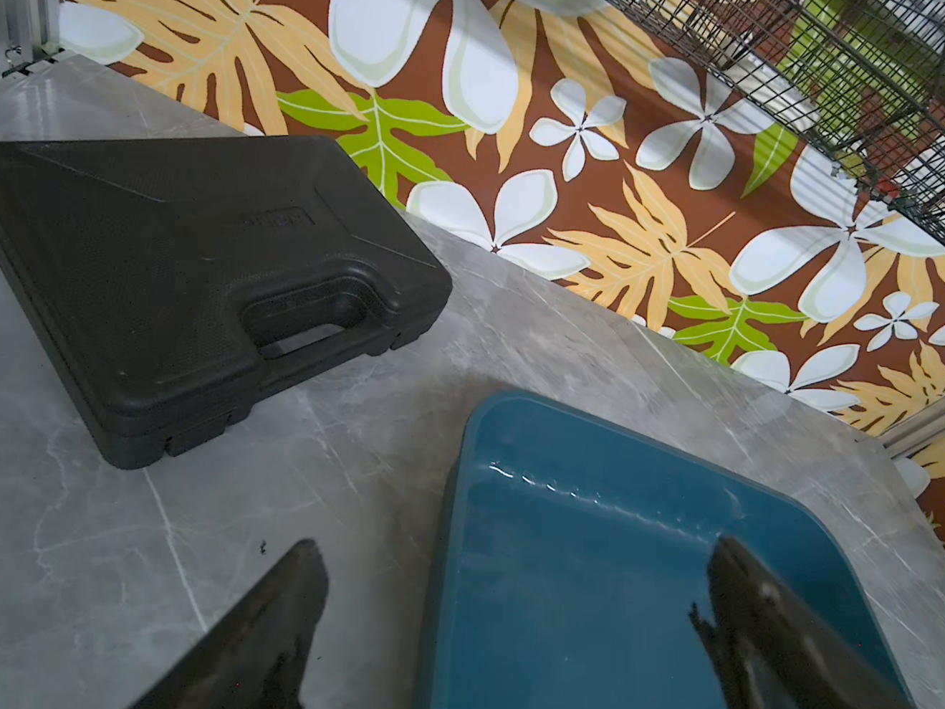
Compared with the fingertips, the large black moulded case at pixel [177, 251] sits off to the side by 7.7 in left.
